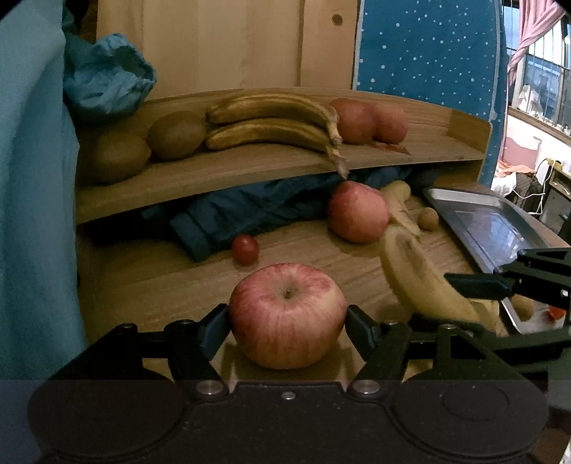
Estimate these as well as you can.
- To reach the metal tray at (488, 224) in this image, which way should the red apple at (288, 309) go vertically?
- Up.
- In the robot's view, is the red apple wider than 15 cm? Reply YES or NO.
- NO.
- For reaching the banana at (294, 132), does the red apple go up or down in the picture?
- Up.
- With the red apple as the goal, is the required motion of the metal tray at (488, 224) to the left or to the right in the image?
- Left.
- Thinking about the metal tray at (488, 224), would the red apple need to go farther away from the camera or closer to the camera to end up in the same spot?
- Farther.
